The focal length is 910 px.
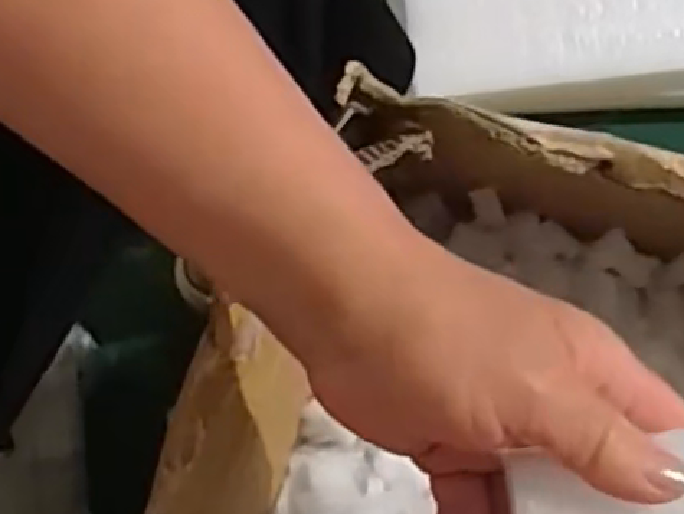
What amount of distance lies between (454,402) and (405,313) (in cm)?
2.8

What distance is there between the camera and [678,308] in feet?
1.74

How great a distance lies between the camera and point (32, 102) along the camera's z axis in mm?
293

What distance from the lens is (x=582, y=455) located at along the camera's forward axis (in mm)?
266

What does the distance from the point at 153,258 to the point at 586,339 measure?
1.846 ft

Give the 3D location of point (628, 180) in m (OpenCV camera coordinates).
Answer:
(0.122, -0.032, 0.375)

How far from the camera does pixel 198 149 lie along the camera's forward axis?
272 millimetres

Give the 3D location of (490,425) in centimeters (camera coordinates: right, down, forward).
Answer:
(4.2, 4.7, 26.0)

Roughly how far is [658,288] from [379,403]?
0.30 meters

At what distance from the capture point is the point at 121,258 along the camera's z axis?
787 mm

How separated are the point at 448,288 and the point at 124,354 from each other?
548 millimetres

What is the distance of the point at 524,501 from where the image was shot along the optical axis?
0.28 meters

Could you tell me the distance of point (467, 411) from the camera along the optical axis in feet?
0.85

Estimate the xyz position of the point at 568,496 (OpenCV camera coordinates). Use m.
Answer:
(0.069, 0.072, 0.281)

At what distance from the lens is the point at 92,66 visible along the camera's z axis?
10.66 inches

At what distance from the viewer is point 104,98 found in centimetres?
27.2
